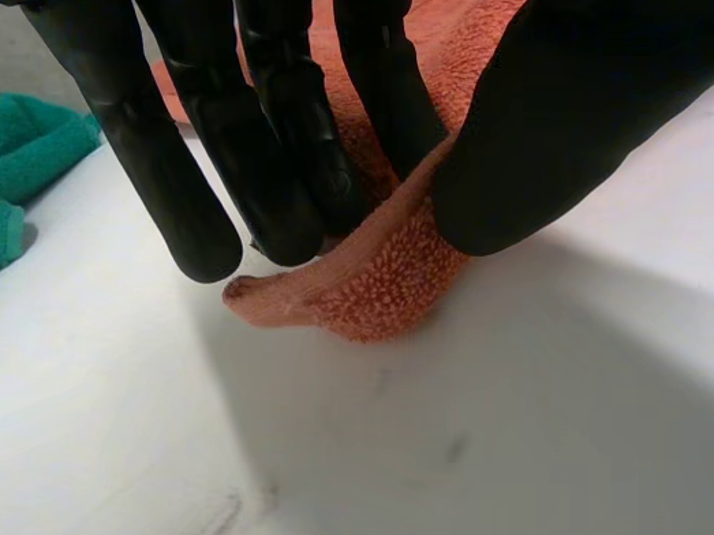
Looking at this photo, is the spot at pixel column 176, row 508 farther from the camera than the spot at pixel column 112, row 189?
no
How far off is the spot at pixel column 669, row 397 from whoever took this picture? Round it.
9 cm
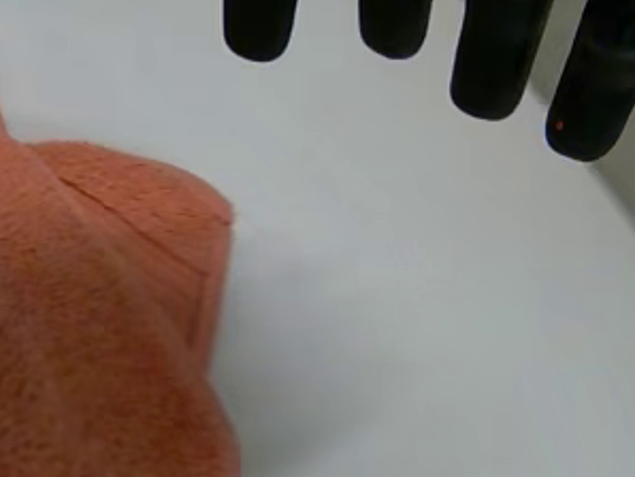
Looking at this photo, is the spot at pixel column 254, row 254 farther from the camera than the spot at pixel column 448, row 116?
no
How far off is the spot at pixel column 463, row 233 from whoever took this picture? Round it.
45 cm
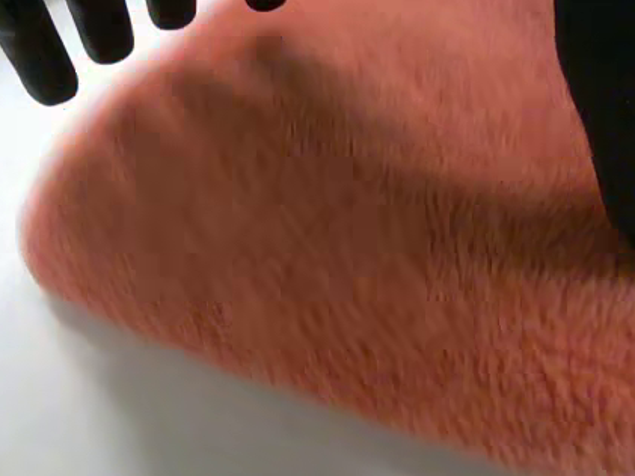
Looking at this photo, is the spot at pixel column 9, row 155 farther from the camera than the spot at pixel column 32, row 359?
yes
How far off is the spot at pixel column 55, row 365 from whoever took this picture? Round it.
18 cm
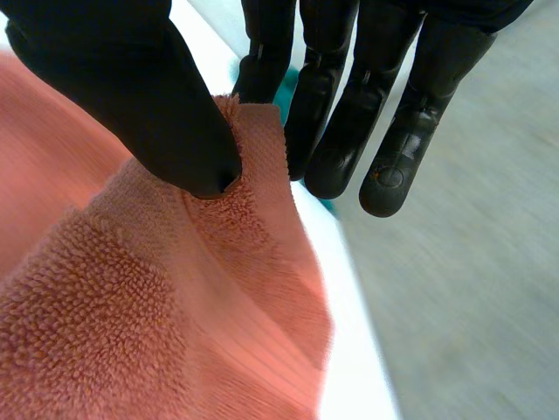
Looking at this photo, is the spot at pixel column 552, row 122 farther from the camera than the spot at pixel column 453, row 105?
no
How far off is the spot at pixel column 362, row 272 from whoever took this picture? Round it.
68 cm
